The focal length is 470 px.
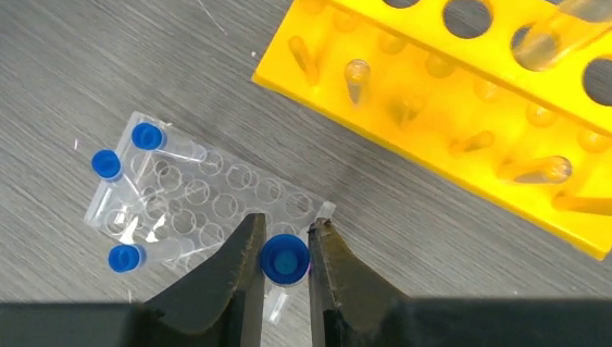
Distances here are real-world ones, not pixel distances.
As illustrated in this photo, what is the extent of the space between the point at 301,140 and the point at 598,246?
180mm

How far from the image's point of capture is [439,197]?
289mm

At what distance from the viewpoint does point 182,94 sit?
313 mm

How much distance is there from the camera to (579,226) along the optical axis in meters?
0.265

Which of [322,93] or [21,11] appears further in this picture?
[21,11]

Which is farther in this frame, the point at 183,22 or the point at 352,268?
the point at 183,22

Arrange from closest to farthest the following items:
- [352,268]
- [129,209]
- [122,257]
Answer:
[352,268] < [122,257] < [129,209]

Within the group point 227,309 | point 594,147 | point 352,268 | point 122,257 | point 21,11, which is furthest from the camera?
point 21,11

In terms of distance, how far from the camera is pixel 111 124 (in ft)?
1.046

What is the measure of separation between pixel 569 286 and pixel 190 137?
249 millimetres

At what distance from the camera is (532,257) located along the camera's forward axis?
281 millimetres

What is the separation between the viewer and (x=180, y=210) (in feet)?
1.004

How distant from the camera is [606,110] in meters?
0.195

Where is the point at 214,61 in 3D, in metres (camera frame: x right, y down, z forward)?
(-0.061, -0.075, 0.312)

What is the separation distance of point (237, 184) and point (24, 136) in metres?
0.161

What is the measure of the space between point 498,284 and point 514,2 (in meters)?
0.163

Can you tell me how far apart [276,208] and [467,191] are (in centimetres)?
11.8

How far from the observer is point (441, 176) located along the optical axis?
0.952 ft

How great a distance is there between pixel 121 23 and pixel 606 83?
31.3 centimetres

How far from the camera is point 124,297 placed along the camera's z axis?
311mm

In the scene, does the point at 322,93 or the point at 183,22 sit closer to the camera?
the point at 322,93

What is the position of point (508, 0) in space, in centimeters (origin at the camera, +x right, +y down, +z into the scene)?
(8.6, -7.4, 20.1)

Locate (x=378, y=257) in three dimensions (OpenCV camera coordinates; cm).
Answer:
(4.5, 5.2, 29.2)
